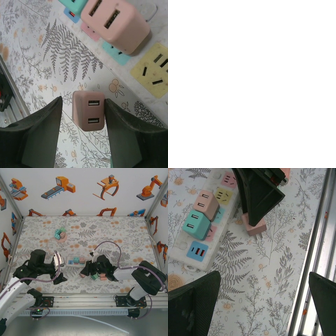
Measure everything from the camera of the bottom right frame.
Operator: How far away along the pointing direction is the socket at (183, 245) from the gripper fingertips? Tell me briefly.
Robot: Close to 113 mm.
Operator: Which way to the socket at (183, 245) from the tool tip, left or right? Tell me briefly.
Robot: I'd say left.
